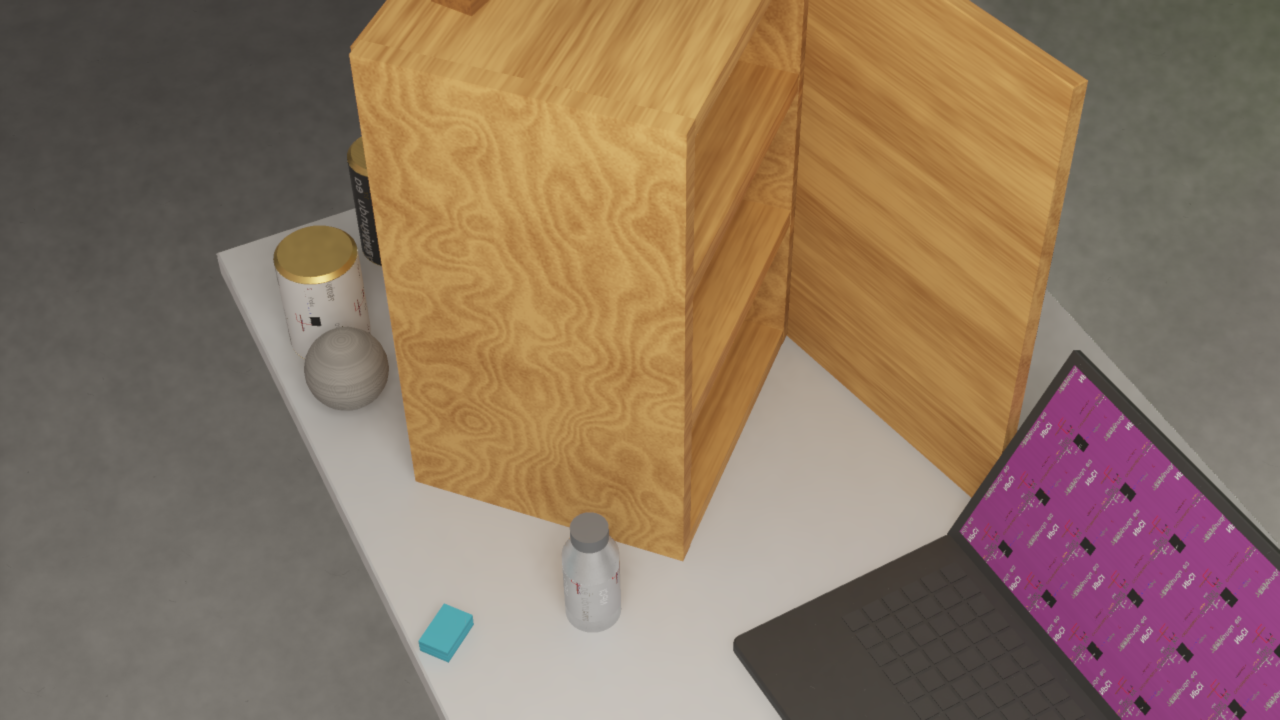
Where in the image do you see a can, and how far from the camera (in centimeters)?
[320,284], 165.0 centimeters

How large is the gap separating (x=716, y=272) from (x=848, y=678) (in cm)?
34.7

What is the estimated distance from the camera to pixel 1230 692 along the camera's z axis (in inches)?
53.92

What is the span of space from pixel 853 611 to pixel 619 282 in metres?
0.354

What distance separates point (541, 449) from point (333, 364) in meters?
0.222

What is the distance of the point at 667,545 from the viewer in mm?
1563

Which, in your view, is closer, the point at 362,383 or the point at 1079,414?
the point at 1079,414

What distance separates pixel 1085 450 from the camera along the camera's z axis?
4.825ft

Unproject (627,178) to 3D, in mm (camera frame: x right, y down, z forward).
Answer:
(-8, -123, 1283)

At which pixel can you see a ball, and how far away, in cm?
(346, 368), 163.7 cm

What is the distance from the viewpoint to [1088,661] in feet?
4.800

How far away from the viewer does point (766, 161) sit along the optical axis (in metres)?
1.589

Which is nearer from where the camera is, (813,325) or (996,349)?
(996,349)

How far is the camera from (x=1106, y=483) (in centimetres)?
145.5

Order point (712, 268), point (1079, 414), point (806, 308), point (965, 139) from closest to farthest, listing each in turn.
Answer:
point (965, 139) → point (1079, 414) → point (712, 268) → point (806, 308)

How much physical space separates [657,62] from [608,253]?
14.2 centimetres

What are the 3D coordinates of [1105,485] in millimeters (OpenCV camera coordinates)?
(356, 96, 1456)

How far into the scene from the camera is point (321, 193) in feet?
9.331

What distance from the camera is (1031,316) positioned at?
142.7 centimetres
